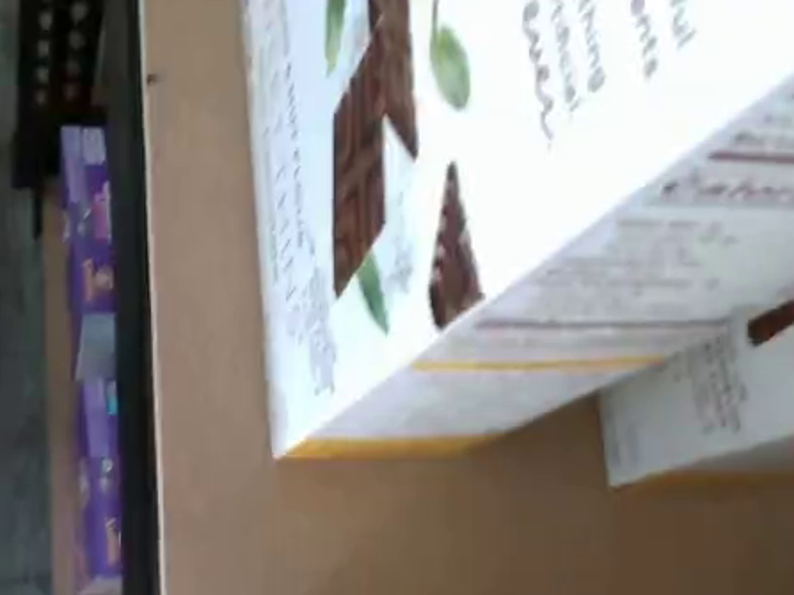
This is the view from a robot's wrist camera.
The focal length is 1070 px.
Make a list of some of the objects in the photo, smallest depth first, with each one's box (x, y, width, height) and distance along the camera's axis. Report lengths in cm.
1. purple box: [76, 378, 47, 215]; 71.3 cm
2. purple box: [60, 126, 55, 252]; 75.3 cm

